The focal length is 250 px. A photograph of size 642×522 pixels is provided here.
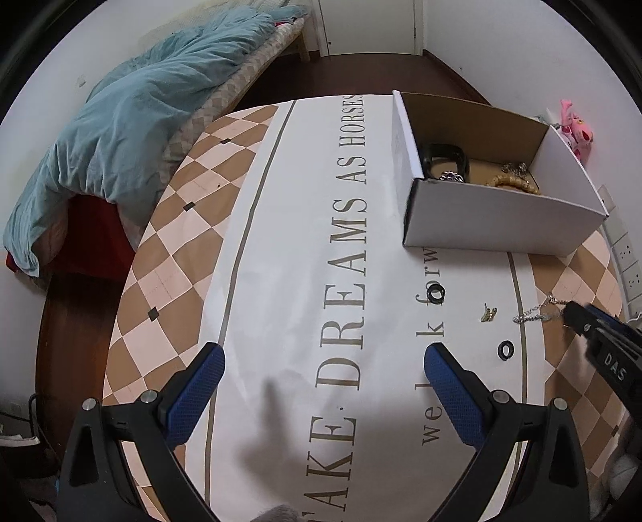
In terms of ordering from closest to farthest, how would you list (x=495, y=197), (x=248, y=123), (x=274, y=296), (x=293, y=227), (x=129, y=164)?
(x=495, y=197) → (x=274, y=296) → (x=293, y=227) → (x=129, y=164) → (x=248, y=123)

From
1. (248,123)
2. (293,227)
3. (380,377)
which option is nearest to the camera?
(380,377)

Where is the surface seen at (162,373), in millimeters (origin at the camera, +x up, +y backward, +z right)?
(-84, -161, -134)

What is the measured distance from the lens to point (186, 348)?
16.9cm

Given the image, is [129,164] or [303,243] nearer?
[303,243]

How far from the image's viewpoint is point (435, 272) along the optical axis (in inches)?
6.59

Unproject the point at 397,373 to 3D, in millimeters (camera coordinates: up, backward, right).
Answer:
(-64, -143, 47)

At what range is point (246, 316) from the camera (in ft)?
0.57

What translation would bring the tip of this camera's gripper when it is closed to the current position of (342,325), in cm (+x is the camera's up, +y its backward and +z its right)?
(0.0, -3.1, 1.3)

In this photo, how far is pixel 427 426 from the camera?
0.12 meters

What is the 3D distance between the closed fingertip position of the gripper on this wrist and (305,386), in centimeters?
4.3

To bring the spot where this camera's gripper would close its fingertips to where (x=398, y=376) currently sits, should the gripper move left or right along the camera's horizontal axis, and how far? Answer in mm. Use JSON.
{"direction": "right", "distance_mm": 48}

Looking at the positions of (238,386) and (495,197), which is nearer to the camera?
(495,197)

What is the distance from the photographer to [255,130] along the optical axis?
28.4 centimetres

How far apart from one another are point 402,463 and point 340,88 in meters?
1.65

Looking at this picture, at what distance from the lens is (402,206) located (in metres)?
0.16

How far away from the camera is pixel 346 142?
243 mm

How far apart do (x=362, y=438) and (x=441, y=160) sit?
0.25m

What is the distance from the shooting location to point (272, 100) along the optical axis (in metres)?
1.22

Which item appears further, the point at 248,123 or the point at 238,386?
the point at 248,123

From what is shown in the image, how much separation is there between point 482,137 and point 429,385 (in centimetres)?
23.3

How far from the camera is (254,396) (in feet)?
0.48

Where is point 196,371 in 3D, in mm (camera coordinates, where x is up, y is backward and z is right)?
(-39, -83, -51)

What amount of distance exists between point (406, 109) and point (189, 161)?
280mm

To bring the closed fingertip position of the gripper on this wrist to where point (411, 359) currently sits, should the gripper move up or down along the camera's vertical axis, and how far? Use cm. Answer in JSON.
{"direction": "down", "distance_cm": 2.1}

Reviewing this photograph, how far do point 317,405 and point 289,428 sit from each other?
0.03 meters

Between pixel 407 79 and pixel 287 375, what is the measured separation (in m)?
1.80
